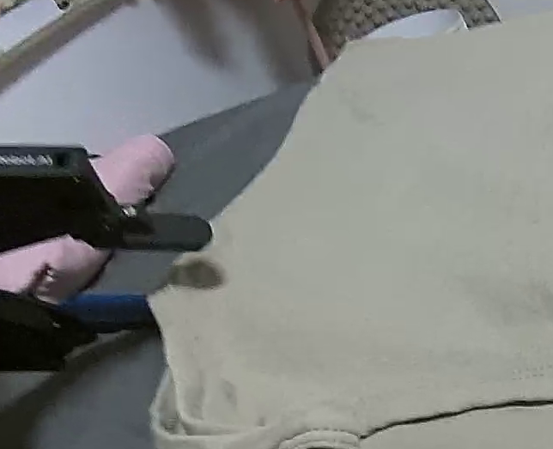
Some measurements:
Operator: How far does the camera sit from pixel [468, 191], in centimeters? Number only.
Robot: 26.2
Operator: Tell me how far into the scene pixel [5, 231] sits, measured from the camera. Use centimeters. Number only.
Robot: 23.4
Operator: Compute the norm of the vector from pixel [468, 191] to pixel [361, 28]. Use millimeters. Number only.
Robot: 1385
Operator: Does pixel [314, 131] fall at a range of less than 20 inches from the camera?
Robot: yes
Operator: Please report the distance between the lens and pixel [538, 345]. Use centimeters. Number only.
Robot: 17.7
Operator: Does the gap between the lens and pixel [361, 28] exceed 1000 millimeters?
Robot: yes
